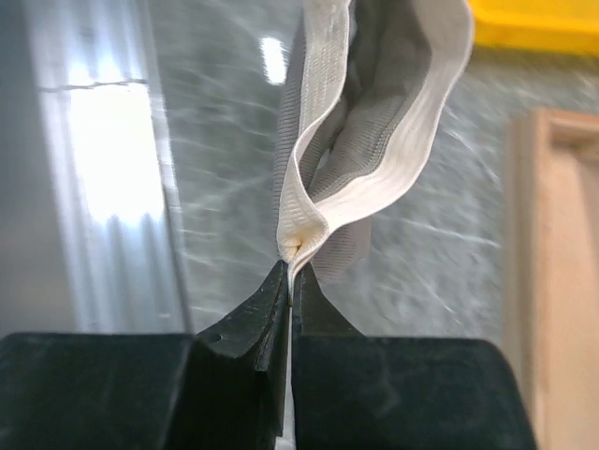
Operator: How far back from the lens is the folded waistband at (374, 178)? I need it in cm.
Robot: 17.1 centimeters
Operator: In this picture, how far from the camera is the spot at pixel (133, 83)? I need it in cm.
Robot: 35.2 centimeters
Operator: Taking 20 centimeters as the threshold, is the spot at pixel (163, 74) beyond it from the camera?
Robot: yep
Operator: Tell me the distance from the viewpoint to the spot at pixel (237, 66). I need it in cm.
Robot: 37.3 centimeters
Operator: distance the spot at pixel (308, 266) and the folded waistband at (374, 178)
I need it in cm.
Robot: 6.0 centimeters
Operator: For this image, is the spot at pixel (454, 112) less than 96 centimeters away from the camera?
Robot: yep
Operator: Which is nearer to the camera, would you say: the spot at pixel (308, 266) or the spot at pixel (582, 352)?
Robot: the spot at pixel (308, 266)
